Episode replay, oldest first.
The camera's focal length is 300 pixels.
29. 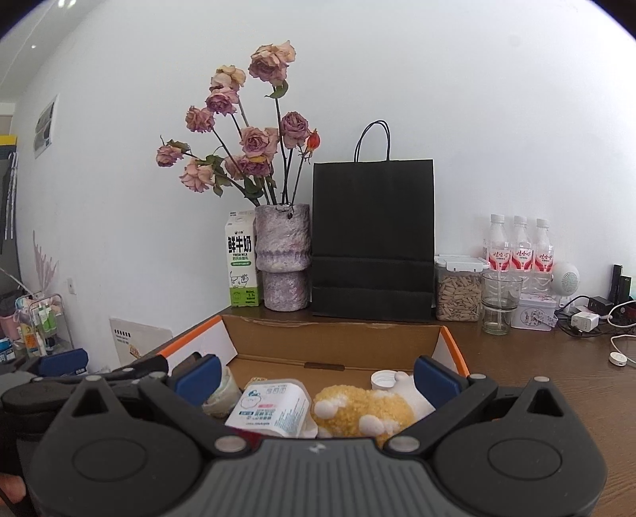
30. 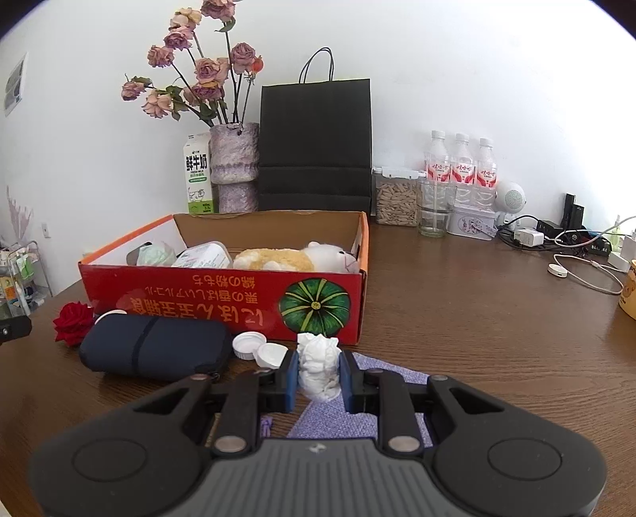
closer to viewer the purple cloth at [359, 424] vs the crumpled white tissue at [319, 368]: the crumpled white tissue
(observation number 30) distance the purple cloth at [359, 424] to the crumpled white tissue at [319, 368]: 7.7 cm
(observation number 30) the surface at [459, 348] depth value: 25.0 cm
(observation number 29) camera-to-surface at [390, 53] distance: 55.1 cm
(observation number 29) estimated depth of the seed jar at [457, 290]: 55.4 cm
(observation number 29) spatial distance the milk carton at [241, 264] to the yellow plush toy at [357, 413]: 53.6 cm
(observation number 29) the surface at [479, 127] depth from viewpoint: 54.3 cm
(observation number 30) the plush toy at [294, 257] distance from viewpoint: 29.1 cm
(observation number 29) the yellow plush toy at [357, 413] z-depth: 23.7 cm
